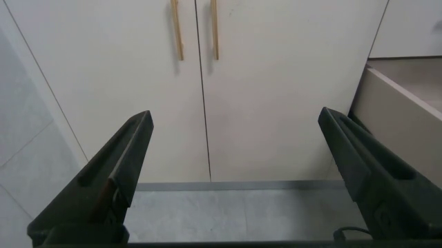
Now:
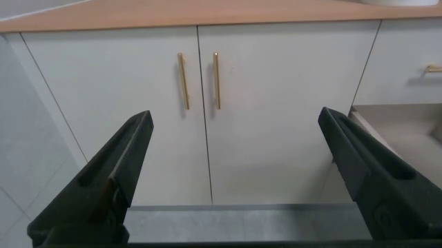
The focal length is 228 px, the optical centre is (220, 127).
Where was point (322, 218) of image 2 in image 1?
[330, 197]
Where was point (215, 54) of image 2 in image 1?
out of view
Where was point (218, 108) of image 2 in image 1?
[216, 59]
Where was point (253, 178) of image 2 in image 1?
[255, 150]
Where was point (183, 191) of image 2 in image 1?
[178, 166]
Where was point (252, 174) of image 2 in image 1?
[254, 145]
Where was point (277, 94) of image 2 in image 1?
[282, 43]
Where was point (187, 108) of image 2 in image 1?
[181, 59]
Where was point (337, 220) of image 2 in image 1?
[346, 200]
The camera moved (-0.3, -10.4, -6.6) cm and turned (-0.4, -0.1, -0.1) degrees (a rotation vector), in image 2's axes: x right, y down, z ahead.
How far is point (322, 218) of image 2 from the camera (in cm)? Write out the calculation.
Match in image 1: (330, 197)
Lens distortion: small
Corrected for the turn = (330, 197) rotated by (0.4, 0.1, 0.1) degrees = (330, 196)
Shift in y = 196 - 218 = -22 px
Pixels from centre = 196 - 127 = 69 px
Depth = (focal length * move down - pixels from centre * move ahead) / shift = (228 * (-10.4) - 69 * (-6.6)) / (-22) = (-2371.2 - (-455.4)) / (-22) = -1915.8 / (-22) = 87.1 cm
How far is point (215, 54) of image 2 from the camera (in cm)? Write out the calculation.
Match in image 1: out of view, so can't triangulate
Estimated depth: about 46.7 cm
